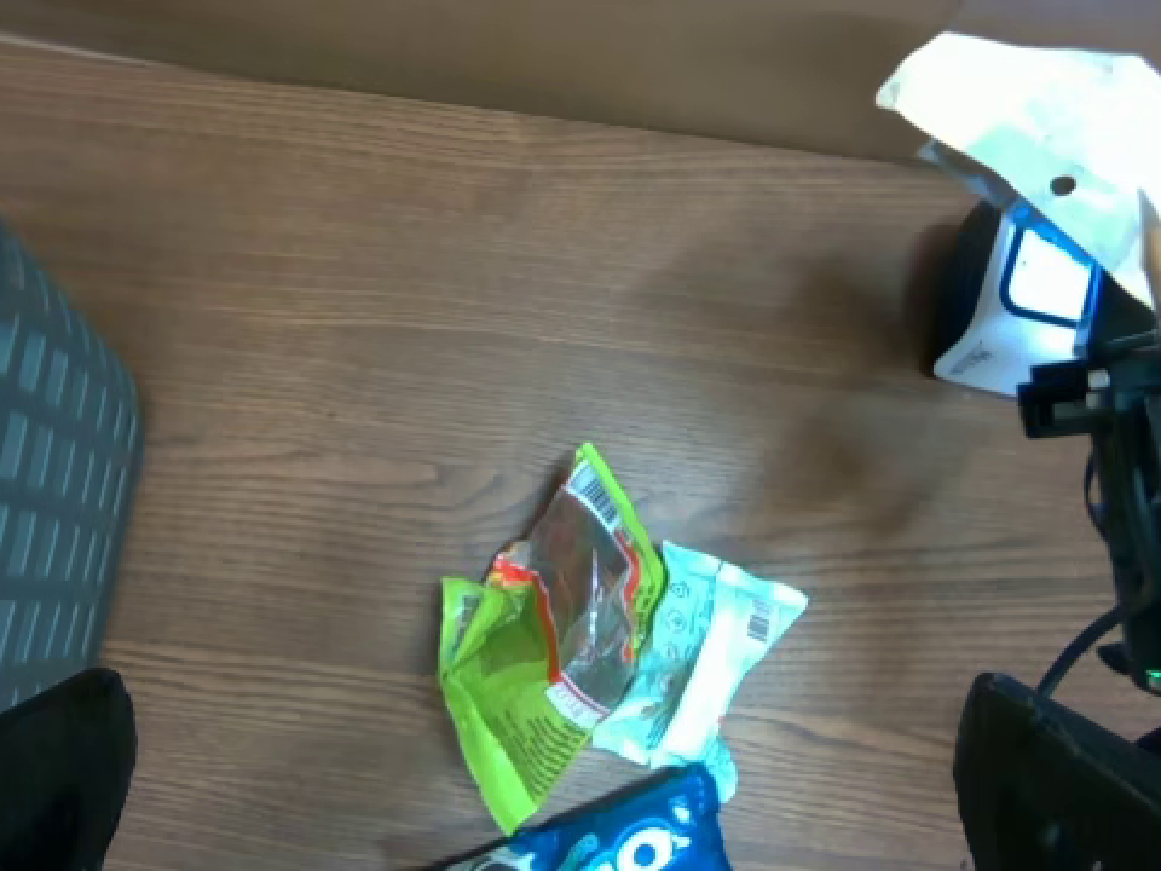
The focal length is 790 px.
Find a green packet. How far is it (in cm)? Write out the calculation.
Pixel: (545, 627)
Edge pixels: (455, 728), (648, 542)
Size in the image = sqrt((648 - 455)^2 + (728 - 542)^2) = 268 px
True size: about 14.4 cm
Distance = focal length * true size / size in the image = 790 * 14.4 / 268 = 42.4 cm
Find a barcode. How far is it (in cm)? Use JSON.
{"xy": [584, 485], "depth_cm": 43.1}
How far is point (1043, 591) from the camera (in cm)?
48.4
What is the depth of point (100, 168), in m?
0.523
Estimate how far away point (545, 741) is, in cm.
40.6
